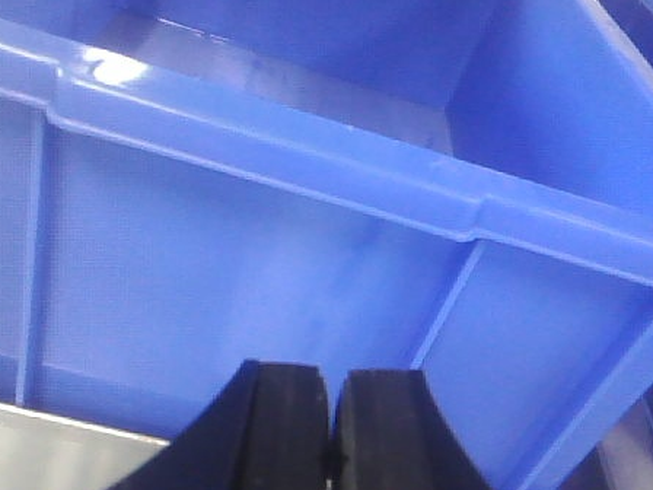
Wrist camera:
### Need depth of the surface at column 569, row 270 from the camera.
[A] 0.054 metres
[B] 0.143 metres
[C] 0.234 metres
[D] 0.088 metres
C

### I'm trying to figure out how much farther back the surface at column 639, row 22 is than the surface at column 284, row 487. Any idea?
[A] 0.502 metres
[B] 0.984 metres
A

### What's the distance to the surface at column 524, row 410 from the camera position?
[A] 0.288 metres
[B] 0.431 metres
A

### How far would I have to move to get from the surface at column 524, row 410 to the surface at column 284, row 487 in a straight line?
[A] 0.040 metres
[B] 0.222 metres
[C] 0.071 metres
[D] 0.126 metres
B

### what depth is the surface at column 28, row 299 at
[A] 0.244 metres
[B] 1.091 metres
[C] 0.516 metres
[D] 2.304 metres
A

### Guess how far the surface at column 40, row 366 is from the lens.
[A] 0.182 metres
[B] 0.409 metres
[C] 0.273 metres
[D] 0.121 metres
C

### So how far away from us is the surface at column 9, row 347 in this picture?
[A] 0.083 metres
[B] 0.271 metres
[C] 0.150 metres
[D] 0.491 metres
B

